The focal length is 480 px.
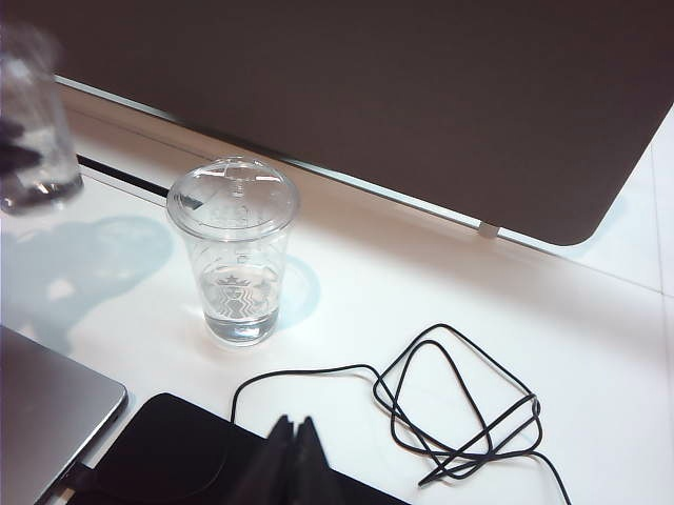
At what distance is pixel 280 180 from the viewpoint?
0.374 m

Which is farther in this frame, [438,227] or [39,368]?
[438,227]

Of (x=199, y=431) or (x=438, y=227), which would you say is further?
(x=438, y=227)

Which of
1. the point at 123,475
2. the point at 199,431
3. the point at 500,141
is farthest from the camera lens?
the point at 500,141

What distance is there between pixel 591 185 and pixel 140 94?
0.572 meters

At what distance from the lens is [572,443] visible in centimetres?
39.8

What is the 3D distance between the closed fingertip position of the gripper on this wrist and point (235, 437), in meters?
0.302

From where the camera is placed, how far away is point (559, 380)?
44.2 cm

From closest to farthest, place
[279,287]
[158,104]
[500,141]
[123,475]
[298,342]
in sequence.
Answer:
[123,475]
[279,287]
[298,342]
[500,141]
[158,104]

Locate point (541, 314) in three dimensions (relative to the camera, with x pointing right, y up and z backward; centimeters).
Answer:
(20.6, -6.6, -49.9)

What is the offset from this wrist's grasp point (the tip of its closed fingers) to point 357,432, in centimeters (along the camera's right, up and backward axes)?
(2.1, -10.9, -29.0)

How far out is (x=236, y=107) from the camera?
600mm

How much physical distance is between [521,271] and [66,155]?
454mm

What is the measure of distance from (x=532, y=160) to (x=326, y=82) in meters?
0.230

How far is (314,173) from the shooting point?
2.103 ft

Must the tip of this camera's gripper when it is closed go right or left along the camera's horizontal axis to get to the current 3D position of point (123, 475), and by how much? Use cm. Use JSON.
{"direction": "left", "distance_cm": 14.6}

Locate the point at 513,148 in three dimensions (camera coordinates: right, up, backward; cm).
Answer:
(17.1, 10.3, -48.2)

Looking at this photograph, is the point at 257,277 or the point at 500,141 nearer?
the point at 257,277

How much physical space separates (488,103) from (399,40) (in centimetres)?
10.4

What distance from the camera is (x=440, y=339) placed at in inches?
18.19

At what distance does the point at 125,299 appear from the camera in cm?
45.8

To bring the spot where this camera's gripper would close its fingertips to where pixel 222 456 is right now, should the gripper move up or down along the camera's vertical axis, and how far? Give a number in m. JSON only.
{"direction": "down", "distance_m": 0.116}

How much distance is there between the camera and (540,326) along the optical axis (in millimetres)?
487

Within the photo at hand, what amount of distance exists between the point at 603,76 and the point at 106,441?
49.3 cm

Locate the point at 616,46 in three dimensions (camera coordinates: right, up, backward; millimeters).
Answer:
(220, 165, -387)

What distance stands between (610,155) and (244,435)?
1.329 feet

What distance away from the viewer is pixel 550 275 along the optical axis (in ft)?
1.784
